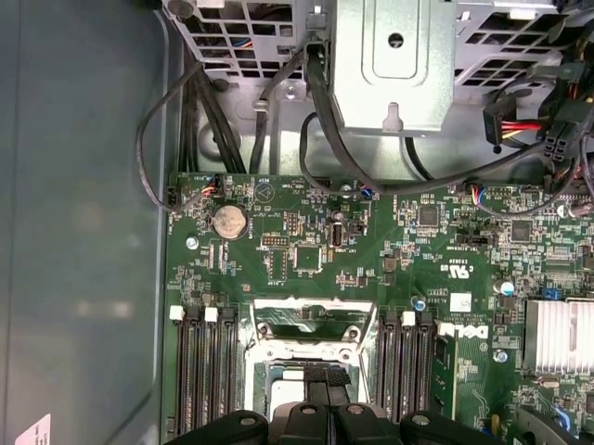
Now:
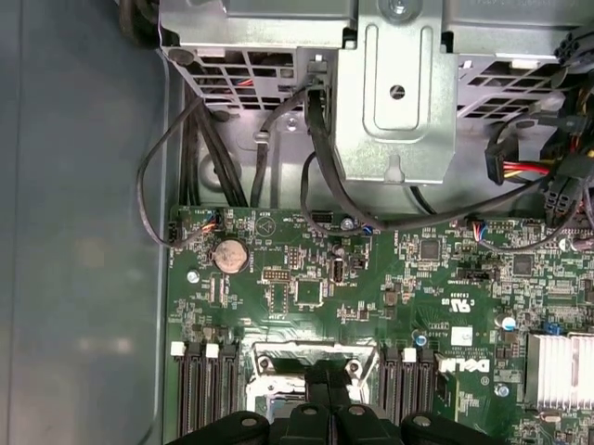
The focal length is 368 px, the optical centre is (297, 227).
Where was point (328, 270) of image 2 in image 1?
[327, 236]
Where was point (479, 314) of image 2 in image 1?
[478, 280]
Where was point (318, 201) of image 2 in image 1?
[318, 169]
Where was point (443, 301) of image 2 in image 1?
[442, 268]
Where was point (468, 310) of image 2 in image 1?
[466, 276]
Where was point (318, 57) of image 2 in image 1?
[317, 9]
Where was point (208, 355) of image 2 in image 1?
[207, 319]
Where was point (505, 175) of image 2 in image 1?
[503, 136]
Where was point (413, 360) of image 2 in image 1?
[412, 323]
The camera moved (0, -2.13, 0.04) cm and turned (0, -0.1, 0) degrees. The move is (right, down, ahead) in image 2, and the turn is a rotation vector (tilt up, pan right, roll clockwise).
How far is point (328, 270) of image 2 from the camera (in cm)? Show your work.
In image 1: (327, 236)
Lens distortion: small
Without the rotation = (327, 236) rotated by (0, 0.1, 0) degrees = (328, 236)
Parallax in y = 236 - 270 = -34 px
Pixels from centre = 236 - 227 = 9 px
Depth = (focal length * move down - pixels from centre * move ahead) / parallax = (368 * (-2.13) - 9 * 0.04) / (-34) = (-783.84 - 0.36) / (-34) = -784.2 / (-34) = 23.1 cm
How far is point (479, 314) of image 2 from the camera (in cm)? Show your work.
In image 1: (478, 280)
Lens distortion: small
Without the rotation = (478, 280) rotated by (0, 0.1, 0) degrees = (479, 280)
Parallax in y = 280 - 314 = -34 px
Pixels from centre = 280 - 227 = 53 px
Depth = (focal length * move down - pixels from centre * move ahead) / parallax = (368 * (-2.13) - 53 * 0.04) / (-34) = (-783.84 - 2.12) / (-34) = -785.96 / (-34) = 23.1 cm
